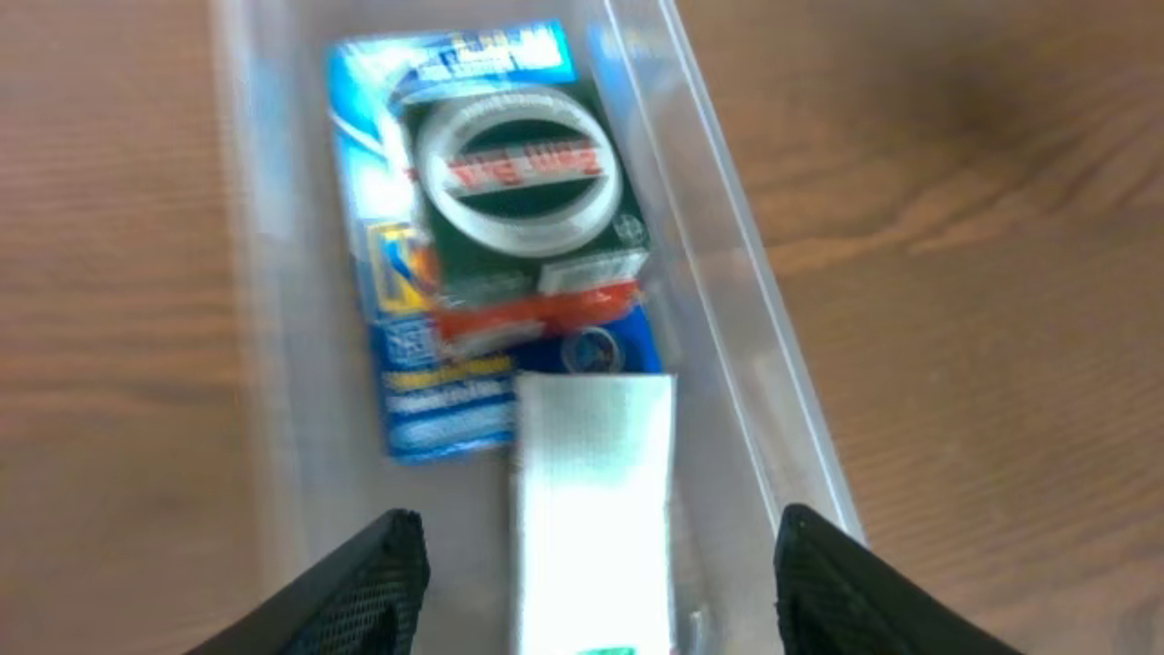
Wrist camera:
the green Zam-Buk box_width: 5.9 centimetres
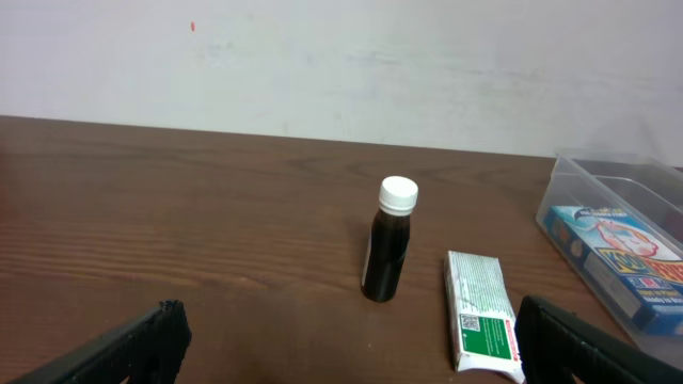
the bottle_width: 3.2 centimetres
